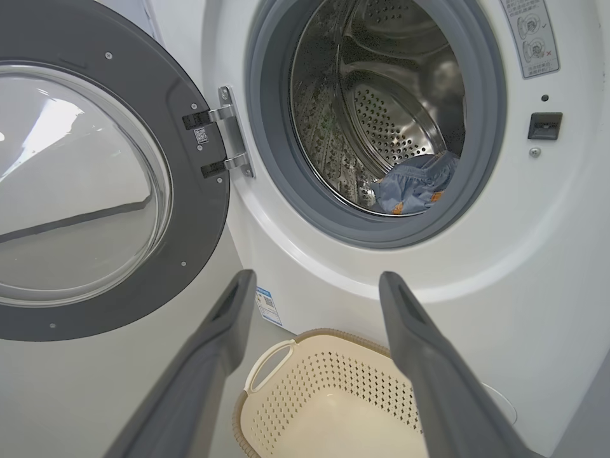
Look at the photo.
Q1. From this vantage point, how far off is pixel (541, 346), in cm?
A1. I'd say 31.1 cm.

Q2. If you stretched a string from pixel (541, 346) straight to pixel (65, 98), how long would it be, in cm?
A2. Around 57.0 cm, point to point.

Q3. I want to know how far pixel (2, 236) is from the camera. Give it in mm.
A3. Approximately 345 mm.

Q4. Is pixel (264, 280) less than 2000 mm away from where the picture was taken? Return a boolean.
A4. True

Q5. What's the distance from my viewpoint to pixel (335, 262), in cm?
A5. 47.9 cm or so.

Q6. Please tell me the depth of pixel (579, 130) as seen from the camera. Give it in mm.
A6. Maybe 223 mm.

